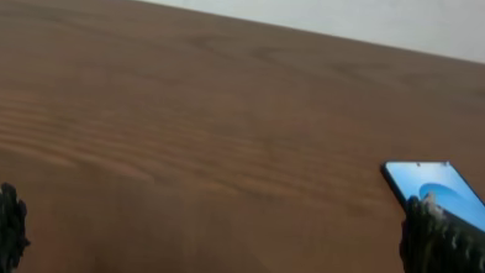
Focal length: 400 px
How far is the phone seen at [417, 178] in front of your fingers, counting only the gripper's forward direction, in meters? 0.212 meters
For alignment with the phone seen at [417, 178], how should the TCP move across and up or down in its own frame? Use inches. right by 7.1 inches; down by 6.4 inches
